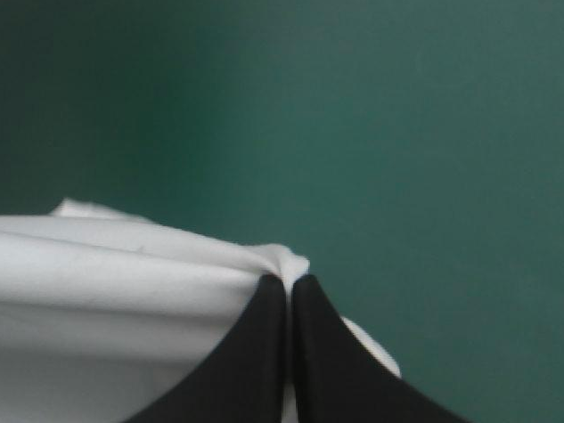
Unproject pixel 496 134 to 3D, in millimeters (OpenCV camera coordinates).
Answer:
(213, -77, 438)

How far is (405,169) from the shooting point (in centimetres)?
43.1

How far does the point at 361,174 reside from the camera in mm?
432

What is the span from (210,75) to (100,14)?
0.155 metres

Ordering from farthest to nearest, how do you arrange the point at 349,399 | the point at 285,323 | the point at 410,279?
the point at 410,279 > the point at 285,323 > the point at 349,399

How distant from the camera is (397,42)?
1.555 feet

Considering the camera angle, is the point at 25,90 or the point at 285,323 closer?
the point at 285,323

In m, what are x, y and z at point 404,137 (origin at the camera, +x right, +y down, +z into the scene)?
(0.124, -0.075, 0.441)

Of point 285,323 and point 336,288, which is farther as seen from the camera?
point 336,288

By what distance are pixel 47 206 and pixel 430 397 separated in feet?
1.281

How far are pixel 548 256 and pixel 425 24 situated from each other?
27.0 centimetres

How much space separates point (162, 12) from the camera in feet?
1.630

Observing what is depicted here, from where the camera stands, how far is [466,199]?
16.55 inches

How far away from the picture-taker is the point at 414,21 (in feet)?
1.574

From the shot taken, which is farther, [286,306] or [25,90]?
[25,90]

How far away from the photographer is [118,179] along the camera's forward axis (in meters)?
0.440

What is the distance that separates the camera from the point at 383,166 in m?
0.434

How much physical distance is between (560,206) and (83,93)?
0.491 metres

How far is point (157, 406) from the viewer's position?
65mm

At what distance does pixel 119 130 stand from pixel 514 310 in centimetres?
41.2

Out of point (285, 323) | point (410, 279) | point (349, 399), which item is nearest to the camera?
point (349, 399)

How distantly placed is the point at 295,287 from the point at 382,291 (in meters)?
0.307

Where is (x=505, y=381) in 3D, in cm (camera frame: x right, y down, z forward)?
(18.5, 14.1, 37.5)
